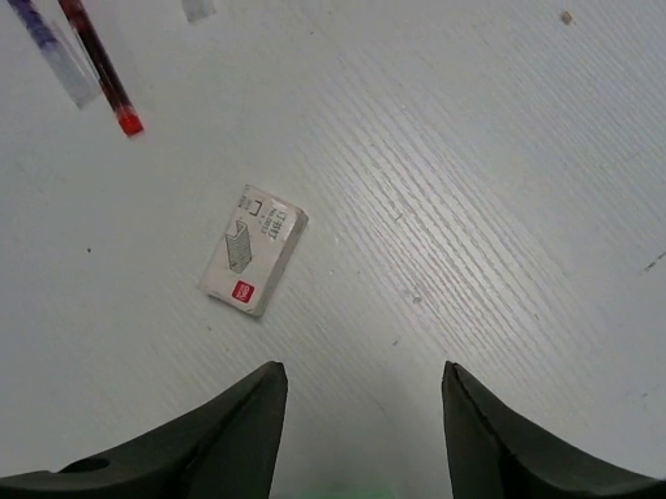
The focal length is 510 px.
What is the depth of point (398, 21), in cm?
25.2
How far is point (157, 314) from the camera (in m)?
0.250
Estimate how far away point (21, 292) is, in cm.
25.4
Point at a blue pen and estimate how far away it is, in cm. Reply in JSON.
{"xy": [78, 86], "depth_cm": 25.5}
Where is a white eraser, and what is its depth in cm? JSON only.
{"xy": [249, 259], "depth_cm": 23.3}
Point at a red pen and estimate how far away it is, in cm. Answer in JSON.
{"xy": [93, 50], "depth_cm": 25.1}
